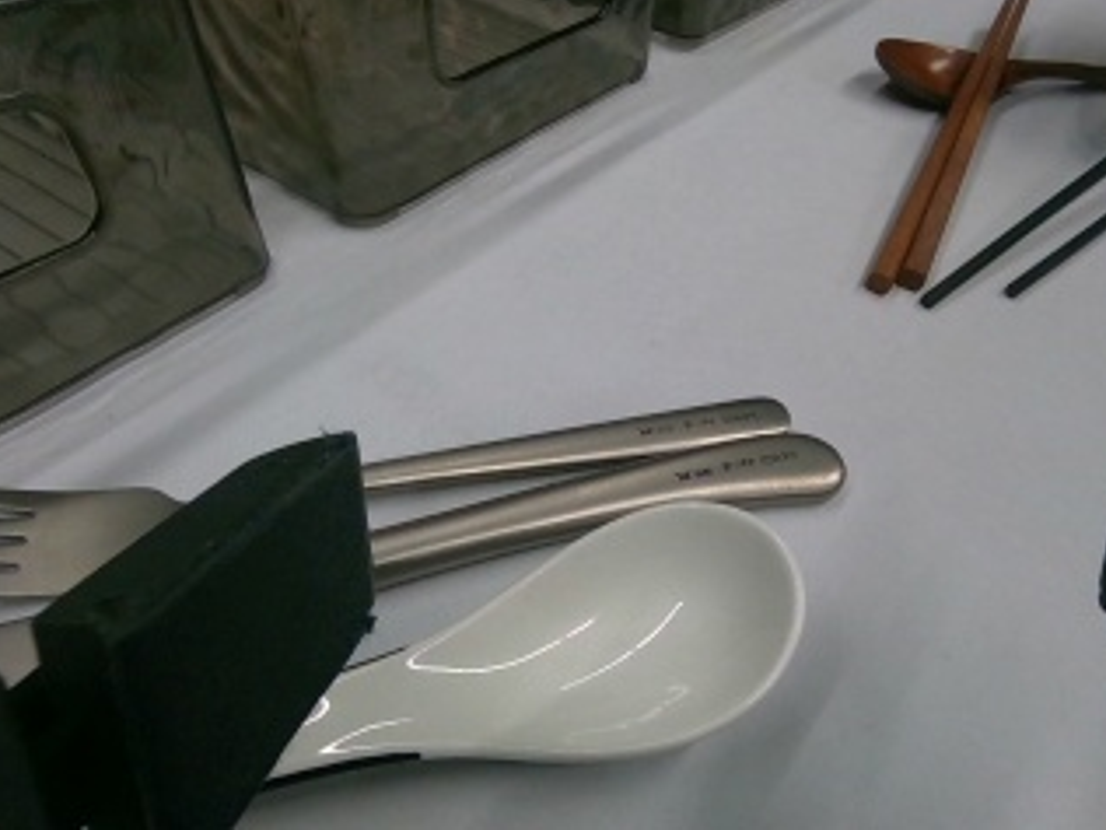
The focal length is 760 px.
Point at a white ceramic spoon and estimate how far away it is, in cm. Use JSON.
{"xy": [628, 646], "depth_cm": 13.5}
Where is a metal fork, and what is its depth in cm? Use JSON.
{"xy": [15, 541], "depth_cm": 14.2}
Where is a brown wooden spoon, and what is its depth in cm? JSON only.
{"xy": [922, 68], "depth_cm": 30.3}
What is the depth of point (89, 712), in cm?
5.2
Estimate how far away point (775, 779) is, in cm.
13.2
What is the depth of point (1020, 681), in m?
0.150
